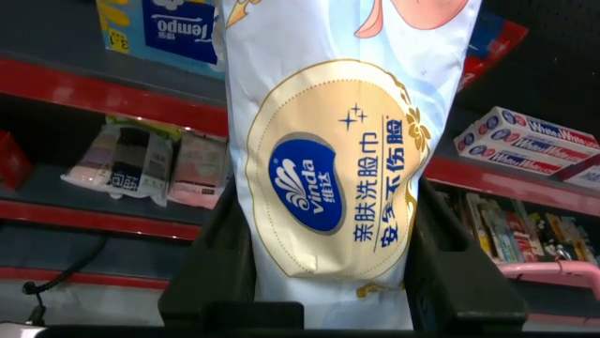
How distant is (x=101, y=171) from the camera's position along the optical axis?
26.57 inches

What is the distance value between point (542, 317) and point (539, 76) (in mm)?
1283

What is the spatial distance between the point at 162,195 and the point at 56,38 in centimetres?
40.0

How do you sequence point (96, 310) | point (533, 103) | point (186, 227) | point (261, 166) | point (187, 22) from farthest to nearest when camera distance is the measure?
point (96, 310)
point (186, 227)
point (533, 103)
point (187, 22)
point (261, 166)

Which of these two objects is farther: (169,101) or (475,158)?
(475,158)

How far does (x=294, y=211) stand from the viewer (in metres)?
0.081

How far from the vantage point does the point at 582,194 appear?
1.900ft

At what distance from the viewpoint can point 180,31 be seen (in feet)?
1.204

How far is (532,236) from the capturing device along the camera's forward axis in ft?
3.537

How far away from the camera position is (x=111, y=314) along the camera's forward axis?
3.158 ft

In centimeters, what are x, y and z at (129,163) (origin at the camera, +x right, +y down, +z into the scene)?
(-38.4, -2.0, 68.3)

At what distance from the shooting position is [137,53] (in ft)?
1.287

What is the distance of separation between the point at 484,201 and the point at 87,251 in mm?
1316

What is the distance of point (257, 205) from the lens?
84mm

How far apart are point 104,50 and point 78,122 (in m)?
0.464

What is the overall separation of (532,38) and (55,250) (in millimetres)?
1255

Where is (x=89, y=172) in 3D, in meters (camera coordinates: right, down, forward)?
(-0.467, -0.001, 0.670)

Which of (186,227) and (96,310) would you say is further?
(96,310)

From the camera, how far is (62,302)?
0.943 m

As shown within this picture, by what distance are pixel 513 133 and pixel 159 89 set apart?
0.504 meters

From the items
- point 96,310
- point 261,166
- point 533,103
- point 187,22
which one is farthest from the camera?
point 96,310

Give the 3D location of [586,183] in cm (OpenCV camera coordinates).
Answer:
(53.8, 1.9, 57.2)

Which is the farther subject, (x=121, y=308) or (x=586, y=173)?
(x=121, y=308)
